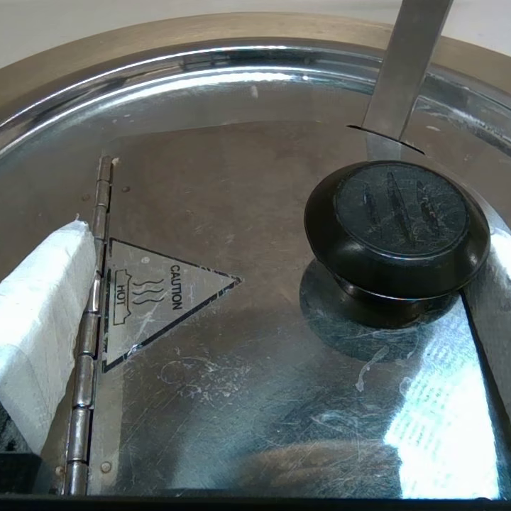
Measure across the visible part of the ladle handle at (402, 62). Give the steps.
Real size ≈ 1.4 cm
Edges: (384, 56), (425, 70)
Apparent size = sqrt((425 - 384)^2 + (70 - 56)^2) = 43 px
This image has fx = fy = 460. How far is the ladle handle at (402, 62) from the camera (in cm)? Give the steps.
Distance from the camera = focal length * real size / apparent size = 460 * 1.4 / 43 = 15.0 cm
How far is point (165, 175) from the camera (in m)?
0.162
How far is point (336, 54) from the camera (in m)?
0.194
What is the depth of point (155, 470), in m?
0.111
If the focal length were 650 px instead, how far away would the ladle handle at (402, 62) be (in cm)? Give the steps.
Distance from the camera = focal length * real size / apparent size = 650 * 1.4 / 43 = 21.2 cm
